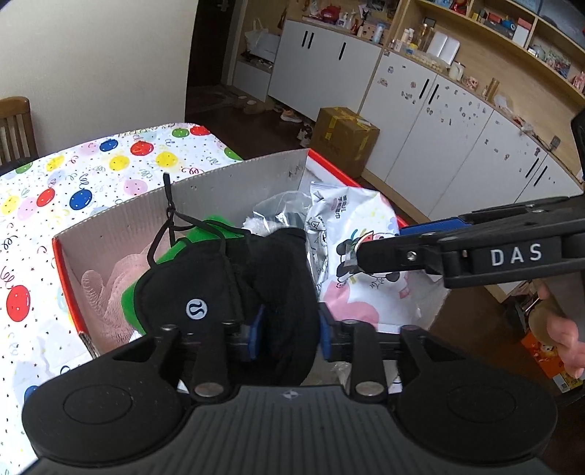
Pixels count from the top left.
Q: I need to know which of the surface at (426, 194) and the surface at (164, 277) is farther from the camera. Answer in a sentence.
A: The surface at (426, 194) sits farther back.
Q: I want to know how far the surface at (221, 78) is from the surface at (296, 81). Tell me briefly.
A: Close to 1.13 m.
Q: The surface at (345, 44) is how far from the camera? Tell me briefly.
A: About 1.57 m.
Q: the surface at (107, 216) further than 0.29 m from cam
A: No.
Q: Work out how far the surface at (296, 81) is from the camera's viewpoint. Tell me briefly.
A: 2.03 m, roughly.
